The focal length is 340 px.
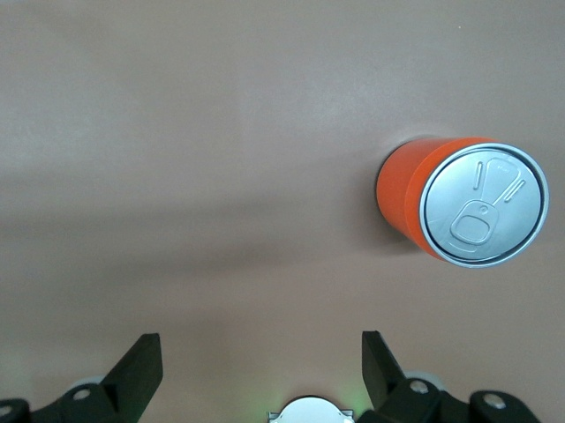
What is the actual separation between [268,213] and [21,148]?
487 mm

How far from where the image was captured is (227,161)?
0.637m

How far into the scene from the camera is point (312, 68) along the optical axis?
596 mm

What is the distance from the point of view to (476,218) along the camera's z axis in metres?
0.439

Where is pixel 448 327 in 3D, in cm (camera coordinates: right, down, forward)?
(33.4, 23.3, 69.0)

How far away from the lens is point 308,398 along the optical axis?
0.728 m

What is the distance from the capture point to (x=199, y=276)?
2.253ft

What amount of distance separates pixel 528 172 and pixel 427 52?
0.928ft

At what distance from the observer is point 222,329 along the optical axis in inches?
27.94

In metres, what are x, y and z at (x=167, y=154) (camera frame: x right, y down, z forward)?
(-0.219, -0.109, 0.637)

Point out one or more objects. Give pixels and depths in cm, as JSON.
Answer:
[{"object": "table", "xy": [262, 357], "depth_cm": 72.1}]

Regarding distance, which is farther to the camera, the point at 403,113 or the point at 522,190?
the point at 403,113

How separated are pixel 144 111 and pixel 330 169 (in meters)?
0.358

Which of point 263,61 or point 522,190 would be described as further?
point 263,61

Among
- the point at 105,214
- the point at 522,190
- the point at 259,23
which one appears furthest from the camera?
the point at 105,214

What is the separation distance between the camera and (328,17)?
1.895ft

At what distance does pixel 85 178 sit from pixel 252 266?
14.39 inches

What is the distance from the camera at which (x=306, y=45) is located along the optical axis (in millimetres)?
589
